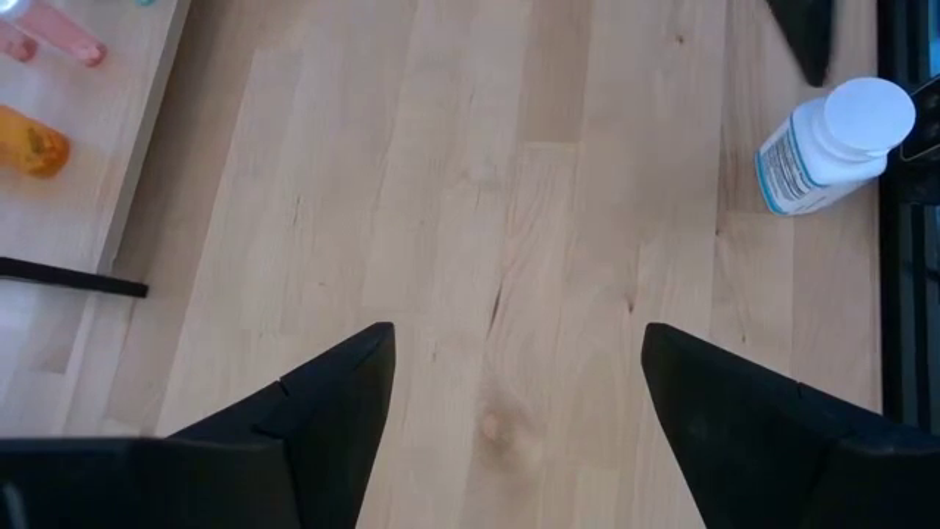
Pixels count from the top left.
From the gripper, is the white bottle toward the right or left edge of the image?
right
which way vertically in the image should the gripper go to move toward the white bottle, down or up?
up
From the white cap located at [870, 112], in which camera directions and by how much does the white bottle located at [820, 156] lie? Left/right, up/down, forward/back please.
1.0 cm left / 1.7 cm down / 2.0 cm forward
